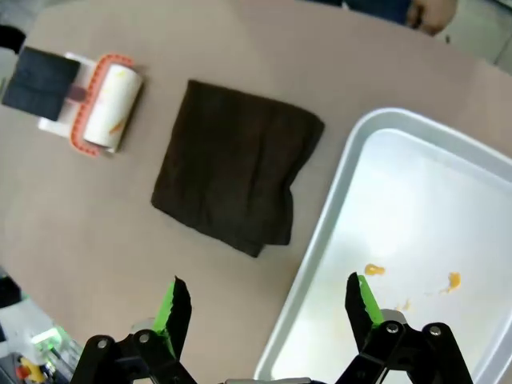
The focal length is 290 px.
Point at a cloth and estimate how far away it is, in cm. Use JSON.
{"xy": [236, 171], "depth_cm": 31.3}
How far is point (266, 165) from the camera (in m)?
0.305
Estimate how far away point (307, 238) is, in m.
0.306
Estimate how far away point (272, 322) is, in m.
0.312
